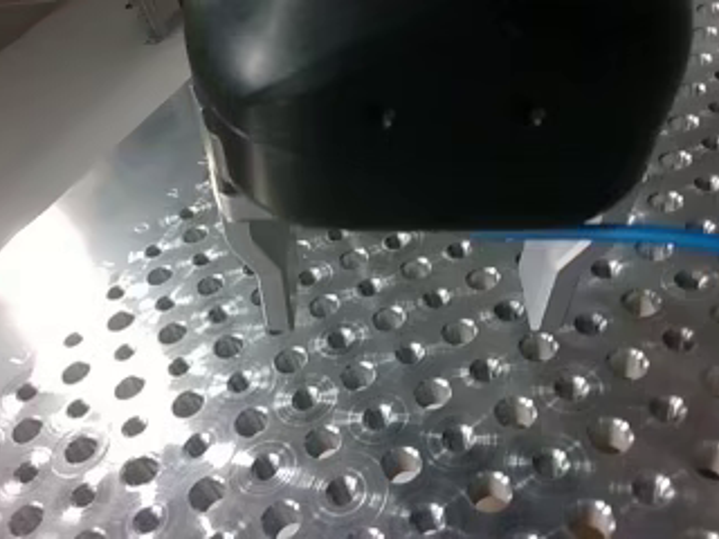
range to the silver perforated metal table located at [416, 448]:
15.3 centimetres
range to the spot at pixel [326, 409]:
16.6 centimetres
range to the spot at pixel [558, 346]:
16.5 centimetres
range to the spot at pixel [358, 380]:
17.1 centimetres
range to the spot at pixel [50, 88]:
208.9 centimetres
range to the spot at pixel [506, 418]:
15.4 centimetres
